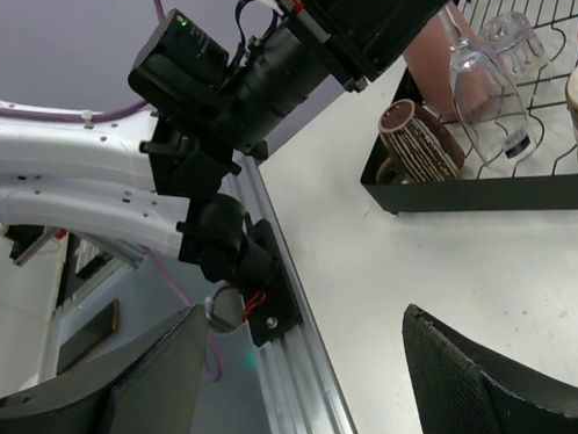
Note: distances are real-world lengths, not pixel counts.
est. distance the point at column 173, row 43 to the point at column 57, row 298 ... 3191 mm.
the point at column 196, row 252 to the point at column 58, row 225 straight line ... 144 mm.
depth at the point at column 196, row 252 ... 512 mm.
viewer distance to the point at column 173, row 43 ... 340 mm.
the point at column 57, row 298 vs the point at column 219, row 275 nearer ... The point at column 219, row 275.
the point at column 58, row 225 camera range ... 484 mm.
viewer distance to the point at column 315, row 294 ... 545 mm.
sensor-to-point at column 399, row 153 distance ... 456 mm.
